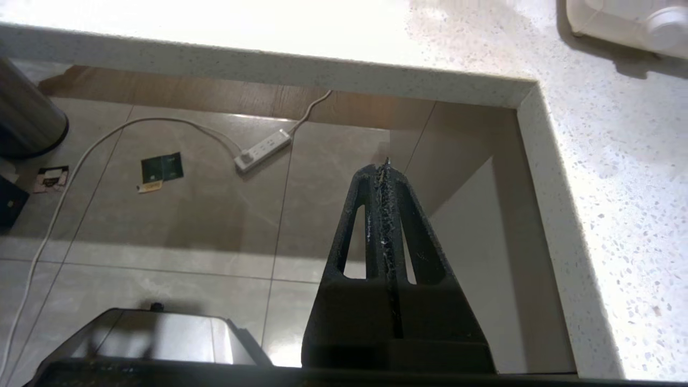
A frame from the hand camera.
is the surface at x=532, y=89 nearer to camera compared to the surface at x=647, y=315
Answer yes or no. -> No.
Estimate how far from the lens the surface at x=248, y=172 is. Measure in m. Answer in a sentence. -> The surface at x=248, y=172 has a depth from the camera of 1.197 m.
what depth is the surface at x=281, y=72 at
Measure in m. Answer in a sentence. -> The depth of the surface at x=281, y=72 is 0.305 m.
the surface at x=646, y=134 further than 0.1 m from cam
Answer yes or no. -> Yes.
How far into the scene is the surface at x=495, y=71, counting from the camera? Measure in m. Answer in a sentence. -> The range from the camera to the surface at x=495, y=71 is 0.300 m.
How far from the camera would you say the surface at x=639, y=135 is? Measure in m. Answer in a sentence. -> The estimated depth of the surface at x=639, y=135 from the camera is 0.282 m.
